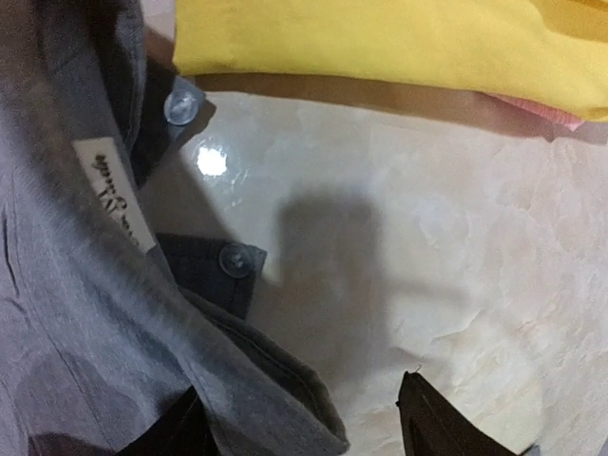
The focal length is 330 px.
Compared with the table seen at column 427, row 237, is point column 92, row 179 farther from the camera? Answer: No.
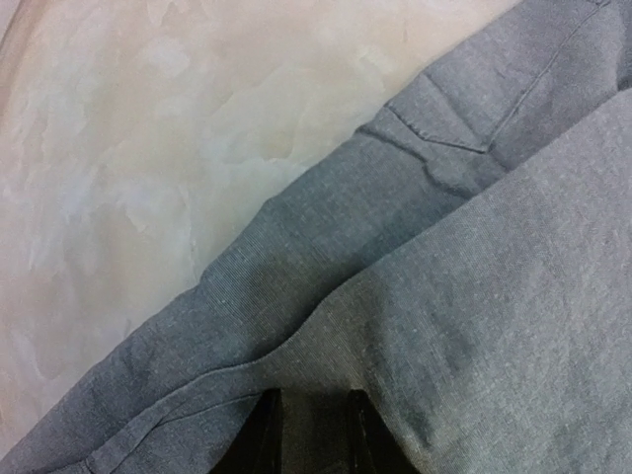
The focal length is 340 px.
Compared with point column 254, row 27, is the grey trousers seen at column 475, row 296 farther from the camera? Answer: No.
